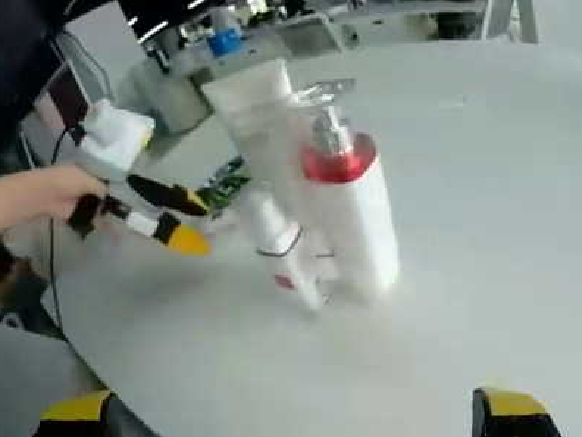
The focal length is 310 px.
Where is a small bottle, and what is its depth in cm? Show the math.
Pixel: (284, 244)
Opposite edges: (265, 259), (305, 235)
Size in pixels = √((305 - 265)² + (259 - 235)²) = 47 px
Physical size ≈ 3.1 cm
Distance from the camera = focal length · physical size / size in pixels = 310 · 3.1 / 47 = 20.4 cm
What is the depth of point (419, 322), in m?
0.218
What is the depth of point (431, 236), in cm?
26.7
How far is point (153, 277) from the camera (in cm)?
38.5
